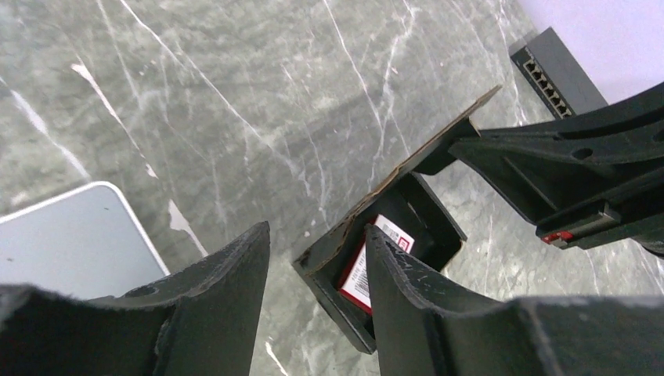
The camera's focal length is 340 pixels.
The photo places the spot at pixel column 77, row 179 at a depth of 206 mm.
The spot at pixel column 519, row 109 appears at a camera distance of 441 mm.
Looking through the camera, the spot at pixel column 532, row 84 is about 472 mm away.
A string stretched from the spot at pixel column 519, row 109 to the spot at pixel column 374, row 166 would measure 260 mm.
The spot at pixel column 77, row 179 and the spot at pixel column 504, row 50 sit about 518 mm from each other.
